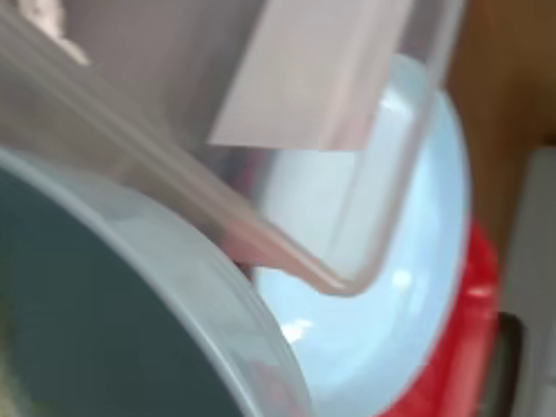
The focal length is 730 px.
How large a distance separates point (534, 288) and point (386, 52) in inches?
14.77

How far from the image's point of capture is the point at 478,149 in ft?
1.734

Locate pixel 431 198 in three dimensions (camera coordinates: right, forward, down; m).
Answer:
(0.089, 0.416, -0.005)

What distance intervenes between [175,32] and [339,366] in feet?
0.600

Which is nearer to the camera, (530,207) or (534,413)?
(534,413)

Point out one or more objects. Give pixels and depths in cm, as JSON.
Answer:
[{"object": "bowl", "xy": [128, 380], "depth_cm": 12.0}]

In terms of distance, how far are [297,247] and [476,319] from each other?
14.50 inches

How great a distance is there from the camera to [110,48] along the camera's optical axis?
25.9cm

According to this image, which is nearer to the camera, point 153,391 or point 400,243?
point 153,391

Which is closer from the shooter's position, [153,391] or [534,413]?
[153,391]

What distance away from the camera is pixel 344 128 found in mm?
237

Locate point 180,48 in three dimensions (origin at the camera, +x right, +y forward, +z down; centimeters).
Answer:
(-3.6, 28.3, -6.0)

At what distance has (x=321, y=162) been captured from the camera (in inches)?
9.22

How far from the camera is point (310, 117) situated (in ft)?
0.817

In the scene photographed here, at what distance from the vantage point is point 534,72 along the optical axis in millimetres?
587

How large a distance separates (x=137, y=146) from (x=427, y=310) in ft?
0.994

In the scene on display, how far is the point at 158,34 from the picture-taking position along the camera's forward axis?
10.82 inches

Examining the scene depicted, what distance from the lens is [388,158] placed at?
0.224 meters
